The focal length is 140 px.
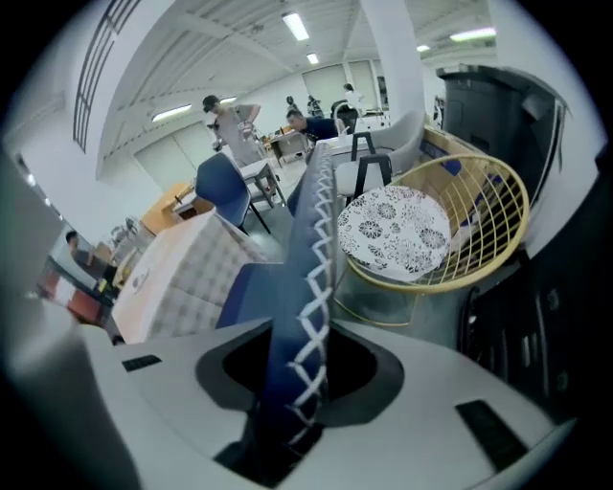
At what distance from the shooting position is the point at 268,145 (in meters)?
3.09

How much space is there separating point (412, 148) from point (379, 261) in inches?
20.86

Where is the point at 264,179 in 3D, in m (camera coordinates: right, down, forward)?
(-0.441, -0.786, 1.548)

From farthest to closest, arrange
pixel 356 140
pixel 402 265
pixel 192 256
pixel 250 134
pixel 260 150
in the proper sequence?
pixel 260 150, pixel 250 134, pixel 356 140, pixel 192 256, pixel 402 265

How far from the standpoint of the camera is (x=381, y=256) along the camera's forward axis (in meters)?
0.39

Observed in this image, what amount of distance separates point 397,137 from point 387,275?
0.82 meters

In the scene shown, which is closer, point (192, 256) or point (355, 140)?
point (192, 256)

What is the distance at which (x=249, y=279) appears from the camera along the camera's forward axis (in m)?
0.56

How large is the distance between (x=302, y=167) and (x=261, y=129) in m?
3.15

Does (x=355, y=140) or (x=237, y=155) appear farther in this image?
(x=237, y=155)

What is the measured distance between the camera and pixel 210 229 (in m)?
0.53

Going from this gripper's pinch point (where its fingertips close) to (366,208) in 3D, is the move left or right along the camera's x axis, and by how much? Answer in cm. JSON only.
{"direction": "right", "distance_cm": 26.4}

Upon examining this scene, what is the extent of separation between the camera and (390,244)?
42.1 cm

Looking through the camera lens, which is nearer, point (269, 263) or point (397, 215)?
point (397, 215)

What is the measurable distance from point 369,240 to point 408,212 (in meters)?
0.20

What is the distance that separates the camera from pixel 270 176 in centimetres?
167.8

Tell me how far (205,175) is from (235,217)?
0.46 m

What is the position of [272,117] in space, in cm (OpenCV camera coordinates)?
(-105.9, -451.2, 394.6)

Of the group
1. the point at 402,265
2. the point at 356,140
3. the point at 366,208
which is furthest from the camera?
the point at 356,140

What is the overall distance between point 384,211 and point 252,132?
1.81 m

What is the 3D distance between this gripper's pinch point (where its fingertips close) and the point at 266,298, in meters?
0.41

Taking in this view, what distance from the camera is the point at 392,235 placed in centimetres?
44.1

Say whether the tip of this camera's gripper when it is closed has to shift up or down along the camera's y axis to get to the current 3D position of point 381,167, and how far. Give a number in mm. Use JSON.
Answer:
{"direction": "up", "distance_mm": 394}

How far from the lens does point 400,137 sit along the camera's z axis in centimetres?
59.4

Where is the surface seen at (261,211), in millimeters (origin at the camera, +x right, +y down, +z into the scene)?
(-526, -444, 1738)

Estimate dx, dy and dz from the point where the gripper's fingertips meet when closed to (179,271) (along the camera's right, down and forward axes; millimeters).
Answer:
(-405, 26, 287)

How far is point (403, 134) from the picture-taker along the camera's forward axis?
0.56 metres
